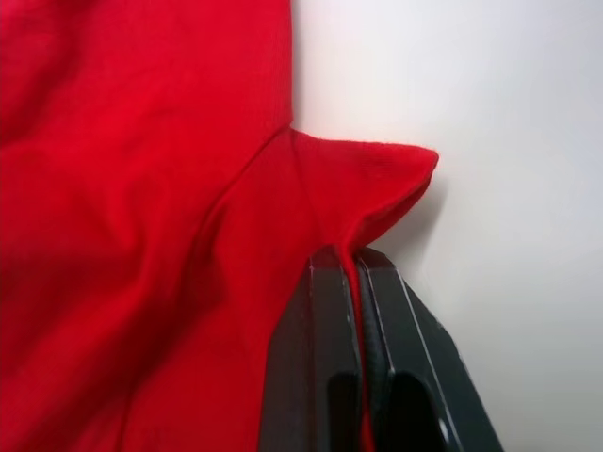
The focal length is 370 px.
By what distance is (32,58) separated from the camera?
145 mm

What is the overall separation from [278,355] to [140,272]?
5.6 cm

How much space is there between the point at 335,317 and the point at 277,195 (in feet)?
0.15

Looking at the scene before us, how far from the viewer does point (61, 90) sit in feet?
0.46

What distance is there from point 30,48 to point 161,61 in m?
0.06

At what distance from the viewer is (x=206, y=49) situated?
127 mm

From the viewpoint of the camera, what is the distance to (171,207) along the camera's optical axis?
4.08 inches

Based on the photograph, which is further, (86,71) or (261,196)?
(86,71)

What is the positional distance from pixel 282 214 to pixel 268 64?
0.170 ft

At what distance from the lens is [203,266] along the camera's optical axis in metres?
0.10

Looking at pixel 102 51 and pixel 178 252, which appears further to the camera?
pixel 102 51

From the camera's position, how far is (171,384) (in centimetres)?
9.7

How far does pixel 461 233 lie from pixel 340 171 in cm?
3.4

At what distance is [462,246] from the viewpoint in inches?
3.66

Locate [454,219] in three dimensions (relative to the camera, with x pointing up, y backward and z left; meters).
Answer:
(0.001, -0.095, -0.039)

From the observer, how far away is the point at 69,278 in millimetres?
104

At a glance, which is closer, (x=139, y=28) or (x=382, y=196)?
(x=382, y=196)

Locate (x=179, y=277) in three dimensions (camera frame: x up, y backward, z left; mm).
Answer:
(-14, -98, 32)

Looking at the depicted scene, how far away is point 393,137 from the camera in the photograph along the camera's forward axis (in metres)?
0.10

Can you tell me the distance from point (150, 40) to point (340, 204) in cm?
10.1

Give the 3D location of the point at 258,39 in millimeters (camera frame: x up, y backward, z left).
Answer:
(62, -122, 14)
